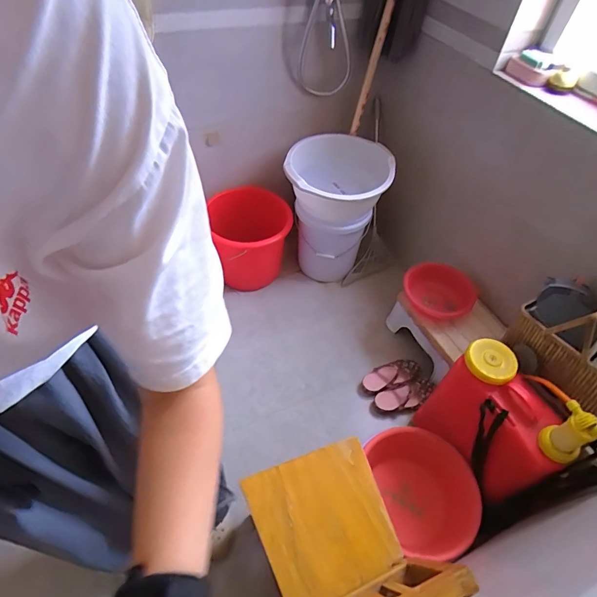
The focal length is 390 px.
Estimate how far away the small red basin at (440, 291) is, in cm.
139.2
